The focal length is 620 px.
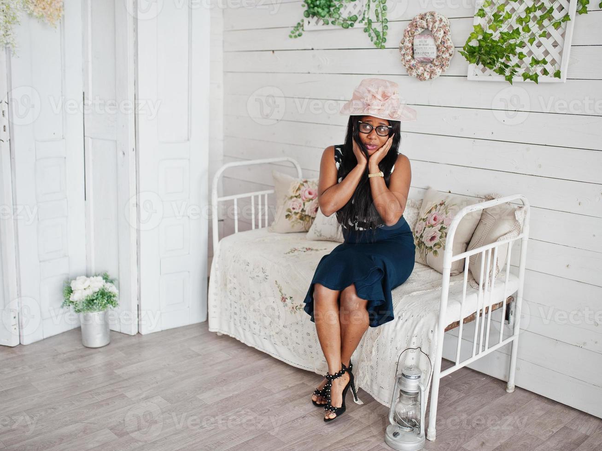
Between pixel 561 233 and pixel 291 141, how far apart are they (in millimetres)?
1619

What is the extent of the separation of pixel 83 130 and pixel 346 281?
161 centimetres

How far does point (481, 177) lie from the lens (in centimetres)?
272

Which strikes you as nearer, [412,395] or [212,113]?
[412,395]

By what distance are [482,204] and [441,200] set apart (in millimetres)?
475

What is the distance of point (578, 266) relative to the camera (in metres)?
2.45

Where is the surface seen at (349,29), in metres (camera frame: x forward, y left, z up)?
(3.14, -0.25, 1.00)

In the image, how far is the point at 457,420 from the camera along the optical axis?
239 centimetres

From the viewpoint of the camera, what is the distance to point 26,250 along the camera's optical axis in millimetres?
2933

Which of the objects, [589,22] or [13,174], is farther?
[13,174]

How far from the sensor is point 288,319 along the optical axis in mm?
2771

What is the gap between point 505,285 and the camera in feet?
8.17

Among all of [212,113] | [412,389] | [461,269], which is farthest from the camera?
[212,113]

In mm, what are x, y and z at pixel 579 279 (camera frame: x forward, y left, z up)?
(2457, -1108, -213)

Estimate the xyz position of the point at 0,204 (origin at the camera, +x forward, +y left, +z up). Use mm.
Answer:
(2864, 1397, 98)

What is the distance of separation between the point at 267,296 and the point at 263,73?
148 cm

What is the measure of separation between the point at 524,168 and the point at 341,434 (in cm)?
131

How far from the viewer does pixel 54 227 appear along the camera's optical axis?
3.04 m

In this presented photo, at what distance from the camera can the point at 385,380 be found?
2.35m

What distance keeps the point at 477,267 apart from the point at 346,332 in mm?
591

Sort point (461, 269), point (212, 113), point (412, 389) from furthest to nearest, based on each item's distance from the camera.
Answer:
point (212, 113) → point (461, 269) → point (412, 389)

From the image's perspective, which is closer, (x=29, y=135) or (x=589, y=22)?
(x=589, y=22)

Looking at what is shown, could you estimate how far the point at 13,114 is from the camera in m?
2.78
